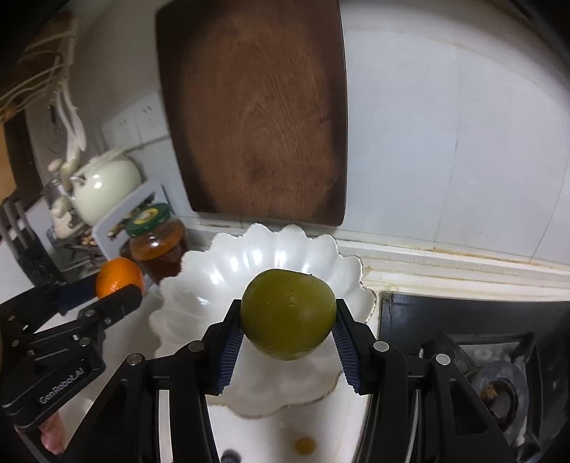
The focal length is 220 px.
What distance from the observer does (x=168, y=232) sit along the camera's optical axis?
295 millimetres

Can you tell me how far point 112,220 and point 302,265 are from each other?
322mm

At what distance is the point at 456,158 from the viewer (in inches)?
8.08

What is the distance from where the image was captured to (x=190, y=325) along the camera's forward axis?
27.6cm

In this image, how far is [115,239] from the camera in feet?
0.918

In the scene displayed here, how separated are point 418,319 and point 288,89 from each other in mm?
339

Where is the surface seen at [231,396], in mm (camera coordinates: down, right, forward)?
(160, -59, 187)

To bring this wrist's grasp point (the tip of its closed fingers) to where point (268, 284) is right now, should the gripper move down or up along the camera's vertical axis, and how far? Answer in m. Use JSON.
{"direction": "up", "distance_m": 0.019}

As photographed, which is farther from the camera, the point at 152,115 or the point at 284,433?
the point at 152,115

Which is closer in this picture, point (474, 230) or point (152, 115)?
point (474, 230)

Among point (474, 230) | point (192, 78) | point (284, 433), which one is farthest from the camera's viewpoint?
point (474, 230)

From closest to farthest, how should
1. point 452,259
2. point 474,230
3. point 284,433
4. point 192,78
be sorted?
point 284,433 < point 192,78 < point 474,230 < point 452,259

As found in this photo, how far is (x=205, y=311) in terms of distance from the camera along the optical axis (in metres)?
0.305

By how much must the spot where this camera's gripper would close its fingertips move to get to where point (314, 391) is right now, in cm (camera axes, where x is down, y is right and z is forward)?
(9.9, 2.4, 4.0)

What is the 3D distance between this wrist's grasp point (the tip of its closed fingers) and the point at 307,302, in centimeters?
4.1

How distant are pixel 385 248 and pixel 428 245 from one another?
75 mm

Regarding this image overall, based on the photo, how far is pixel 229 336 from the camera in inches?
3.27

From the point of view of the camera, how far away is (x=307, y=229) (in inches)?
13.97

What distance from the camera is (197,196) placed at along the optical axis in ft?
1.131

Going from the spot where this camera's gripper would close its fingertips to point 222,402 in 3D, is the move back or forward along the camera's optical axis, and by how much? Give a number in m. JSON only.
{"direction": "forward", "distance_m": 0.035}

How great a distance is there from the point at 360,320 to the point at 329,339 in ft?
0.164

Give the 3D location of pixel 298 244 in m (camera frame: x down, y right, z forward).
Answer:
(0.000, 0.016, 0.346)

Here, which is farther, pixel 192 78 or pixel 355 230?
pixel 355 230

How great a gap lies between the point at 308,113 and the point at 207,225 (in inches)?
12.03

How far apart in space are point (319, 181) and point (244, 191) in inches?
4.40

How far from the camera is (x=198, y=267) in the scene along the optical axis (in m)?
0.325

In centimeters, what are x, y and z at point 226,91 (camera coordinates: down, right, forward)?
(-19.2, -7.6, 21.9)
